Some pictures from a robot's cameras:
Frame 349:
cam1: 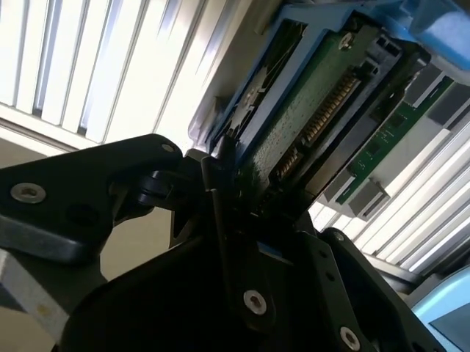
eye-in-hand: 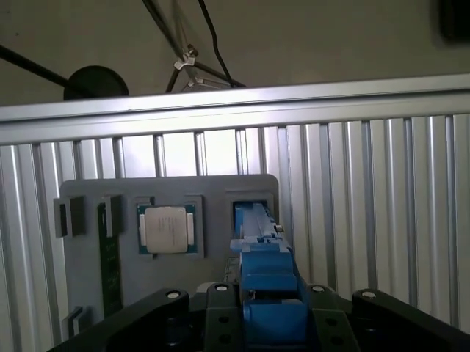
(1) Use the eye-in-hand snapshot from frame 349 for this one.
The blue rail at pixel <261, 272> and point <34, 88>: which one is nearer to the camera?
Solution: the blue rail at pixel <261, 272>
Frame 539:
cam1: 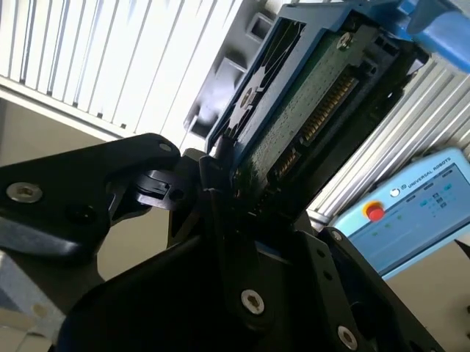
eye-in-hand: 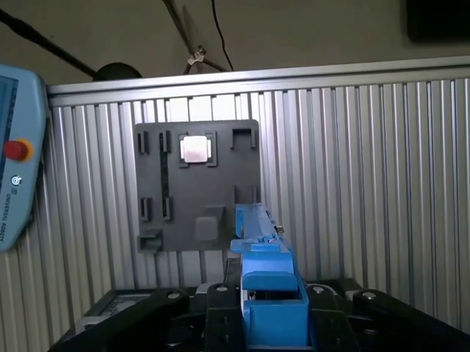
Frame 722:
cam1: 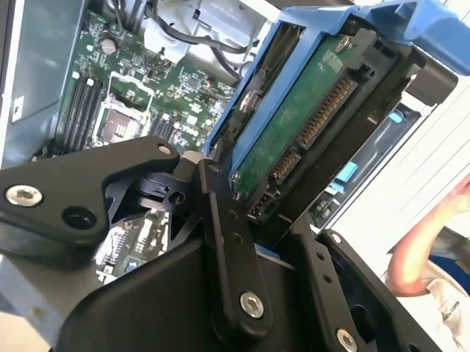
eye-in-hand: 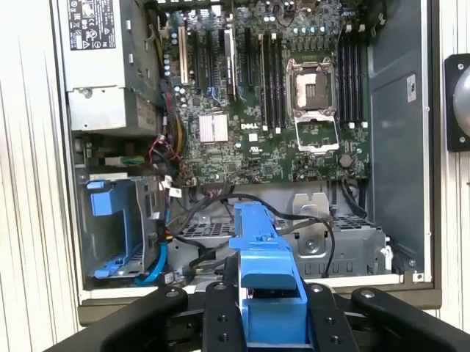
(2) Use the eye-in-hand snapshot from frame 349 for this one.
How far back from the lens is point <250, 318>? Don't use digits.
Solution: nine centimetres
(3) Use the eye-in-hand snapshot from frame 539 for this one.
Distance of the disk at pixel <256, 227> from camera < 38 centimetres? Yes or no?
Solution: yes
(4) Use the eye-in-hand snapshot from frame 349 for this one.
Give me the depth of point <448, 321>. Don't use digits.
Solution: twenty-eight centimetres
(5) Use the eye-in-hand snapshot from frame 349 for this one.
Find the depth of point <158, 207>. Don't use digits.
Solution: twenty-six centimetres
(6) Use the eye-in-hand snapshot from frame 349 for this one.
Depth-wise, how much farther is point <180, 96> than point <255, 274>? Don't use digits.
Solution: seventeen centimetres
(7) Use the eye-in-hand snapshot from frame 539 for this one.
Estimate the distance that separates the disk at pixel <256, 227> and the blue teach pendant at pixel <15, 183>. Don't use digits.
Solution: forty-seven centimetres
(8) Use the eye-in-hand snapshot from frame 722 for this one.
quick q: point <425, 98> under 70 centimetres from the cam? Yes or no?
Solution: yes
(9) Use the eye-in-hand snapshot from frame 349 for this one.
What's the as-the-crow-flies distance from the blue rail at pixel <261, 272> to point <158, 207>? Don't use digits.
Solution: seventeen centimetres
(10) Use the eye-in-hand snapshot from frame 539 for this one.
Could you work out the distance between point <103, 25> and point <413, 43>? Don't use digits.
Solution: one hundred thirty-nine centimetres
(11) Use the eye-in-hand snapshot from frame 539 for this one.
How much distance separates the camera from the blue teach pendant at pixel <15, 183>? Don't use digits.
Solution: forty-five centimetres
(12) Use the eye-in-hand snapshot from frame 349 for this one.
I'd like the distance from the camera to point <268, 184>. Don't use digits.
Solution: twenty-seven centimetres
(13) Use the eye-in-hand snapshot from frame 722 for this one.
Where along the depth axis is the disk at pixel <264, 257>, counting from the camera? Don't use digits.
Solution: eleven centimetres
